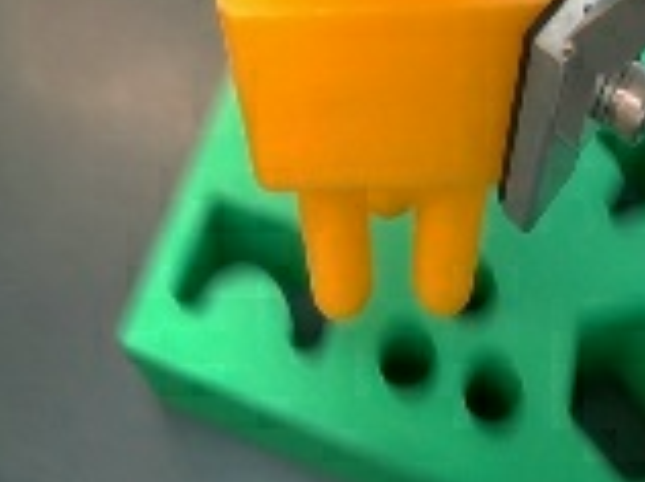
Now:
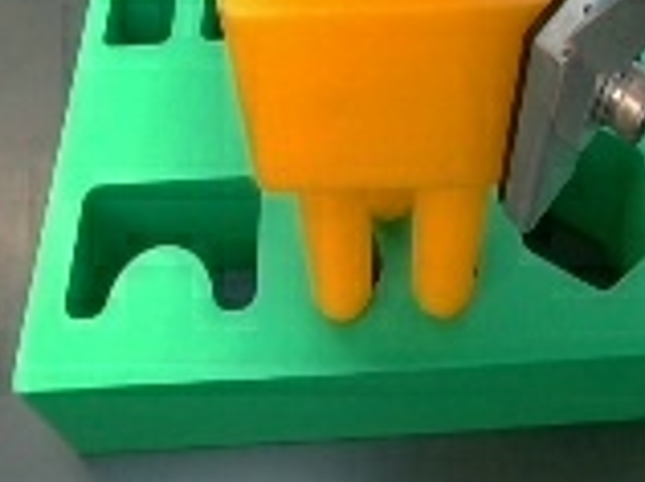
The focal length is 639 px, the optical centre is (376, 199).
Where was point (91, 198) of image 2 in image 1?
[211, 202]
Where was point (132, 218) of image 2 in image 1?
[241, 229]
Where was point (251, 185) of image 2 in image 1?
hidden
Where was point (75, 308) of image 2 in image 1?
[174, 293]
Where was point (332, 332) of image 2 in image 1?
[372, 411]
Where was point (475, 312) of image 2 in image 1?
[502, 452]
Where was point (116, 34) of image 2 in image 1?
hidden
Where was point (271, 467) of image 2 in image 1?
out of view
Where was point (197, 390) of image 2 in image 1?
[253, 406]
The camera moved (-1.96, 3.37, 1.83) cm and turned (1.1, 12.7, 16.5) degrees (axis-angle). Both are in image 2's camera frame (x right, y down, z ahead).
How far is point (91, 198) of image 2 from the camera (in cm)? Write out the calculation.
Same point in image 1: (211, 202)
Lens distortion: small
Corrected for the turn = (211, 202) rotated by (-1.1, -12.7, -16.5) degrees = (60, 287)
Parallax in y = 287 − 198 = 89 px
Pixels from centre = 287 − 199 = 88 px
Depth = (focal length × move down − pixels from centre × move ahead) / parallax = (639 × 3.37 − 88 × 1.83) / 89 = (2153.43 − 161.04) / 89 = 1992.39 / 89 = 22.4 cm
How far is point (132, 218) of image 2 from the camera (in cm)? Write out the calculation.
Same point in image 1: (241, 229)
Lens distortion: small, but non-square pixels can throw off triangulation
Depth by eye ≈ 23.5 cm
